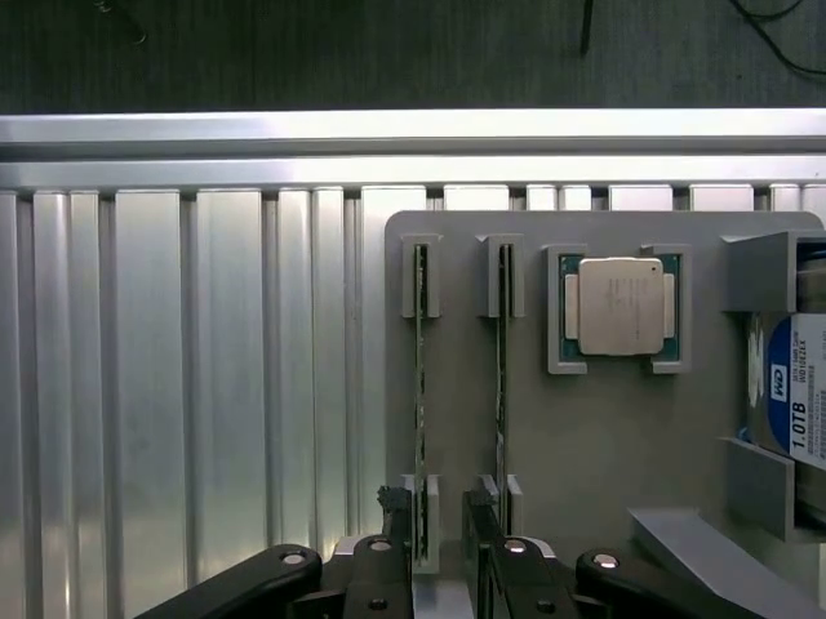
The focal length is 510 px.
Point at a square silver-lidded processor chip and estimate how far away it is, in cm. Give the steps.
Position in the image: (621, 306)
Edges: (621, 258), (621, 355)
Span in pixels = 355 - 258 = 97 px
True span ≈ 4.3 cm
Distance = focal length × true span / span in pixels = 510 × 4.3 / 97 = 22.6 cm
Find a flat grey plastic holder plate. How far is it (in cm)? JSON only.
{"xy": [607, 453], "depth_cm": 23.8}
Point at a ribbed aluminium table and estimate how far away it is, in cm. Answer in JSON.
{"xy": [155, 387], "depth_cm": 24.4}
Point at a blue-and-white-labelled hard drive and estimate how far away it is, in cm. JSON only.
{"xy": [793, 400], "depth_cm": 20.4}
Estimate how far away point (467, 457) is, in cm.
23.6
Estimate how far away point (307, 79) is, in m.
1.073
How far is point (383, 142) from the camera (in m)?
0.245
